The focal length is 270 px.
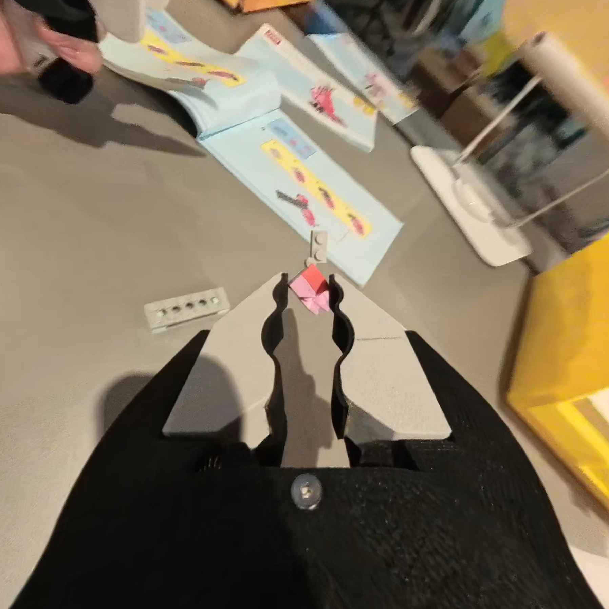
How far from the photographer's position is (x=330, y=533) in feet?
0.149

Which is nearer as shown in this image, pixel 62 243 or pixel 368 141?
pixel 62 243

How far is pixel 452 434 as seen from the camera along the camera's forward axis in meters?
0.063

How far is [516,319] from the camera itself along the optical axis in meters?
0.346

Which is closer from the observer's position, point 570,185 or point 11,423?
point 11,423

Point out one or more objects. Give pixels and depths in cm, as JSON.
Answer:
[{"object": "light grey studded plate", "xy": [319, 246], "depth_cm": 13.7}, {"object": "open instruction booklet", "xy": [336, 202], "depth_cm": 29.0}]

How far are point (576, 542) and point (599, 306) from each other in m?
0.213

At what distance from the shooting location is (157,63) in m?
0.256

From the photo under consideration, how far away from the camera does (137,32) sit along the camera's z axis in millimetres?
145

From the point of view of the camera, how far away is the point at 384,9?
302.2 centimetres

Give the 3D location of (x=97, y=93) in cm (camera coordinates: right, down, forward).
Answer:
(-16.5, -16.9, 22.0)

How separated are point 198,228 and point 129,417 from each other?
6.60 inches

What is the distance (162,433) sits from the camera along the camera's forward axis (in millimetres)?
65

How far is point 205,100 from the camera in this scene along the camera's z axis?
0.233 m

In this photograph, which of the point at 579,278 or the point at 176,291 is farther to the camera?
the point at 579,278

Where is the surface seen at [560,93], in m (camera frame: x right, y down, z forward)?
(0.299, -0.246, 0.311)

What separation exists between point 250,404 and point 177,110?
287mm

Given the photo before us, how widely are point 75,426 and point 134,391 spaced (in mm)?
27
